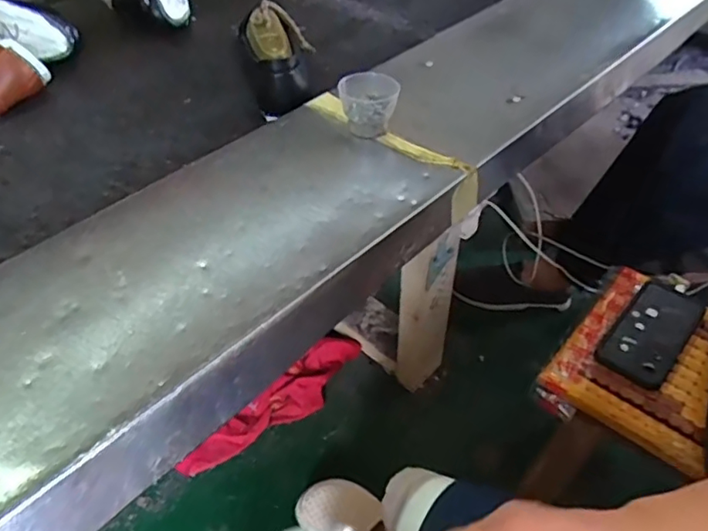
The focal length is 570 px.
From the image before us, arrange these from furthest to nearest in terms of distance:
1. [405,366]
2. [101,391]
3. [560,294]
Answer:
1. [560,294]
2. [405,366]
3. [101,391]

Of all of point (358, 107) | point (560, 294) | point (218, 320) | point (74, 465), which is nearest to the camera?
point (74, 465)

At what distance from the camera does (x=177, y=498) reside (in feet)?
3.437

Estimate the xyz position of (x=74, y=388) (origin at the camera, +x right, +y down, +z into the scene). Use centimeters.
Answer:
(-20.2, 8.9, 41.1)

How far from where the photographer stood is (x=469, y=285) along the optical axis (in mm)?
1371

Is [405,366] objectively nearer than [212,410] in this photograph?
No

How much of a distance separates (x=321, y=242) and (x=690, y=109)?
79.2cm

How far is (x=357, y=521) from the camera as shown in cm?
96.1

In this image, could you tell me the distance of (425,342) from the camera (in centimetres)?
108.7

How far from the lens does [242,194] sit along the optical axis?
552 mm

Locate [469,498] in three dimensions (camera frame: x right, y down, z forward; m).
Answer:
(0.114, 0.231, 0.561)

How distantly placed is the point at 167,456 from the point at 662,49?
0.838 meters

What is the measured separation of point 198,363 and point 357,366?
31.77 inches

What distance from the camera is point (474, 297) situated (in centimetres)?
138.0

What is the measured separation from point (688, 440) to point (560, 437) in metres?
0.150

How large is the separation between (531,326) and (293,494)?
2.130ft

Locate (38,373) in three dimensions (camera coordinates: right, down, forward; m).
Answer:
(-0.232, 0.079, 0.419)

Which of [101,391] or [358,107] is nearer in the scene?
[101,391]

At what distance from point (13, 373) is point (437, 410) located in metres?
0.923

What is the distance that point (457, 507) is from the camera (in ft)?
1.816

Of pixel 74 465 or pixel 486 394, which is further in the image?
pixel 486 394

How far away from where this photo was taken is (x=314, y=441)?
3.774ft

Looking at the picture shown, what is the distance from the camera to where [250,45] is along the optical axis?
71.3 cm
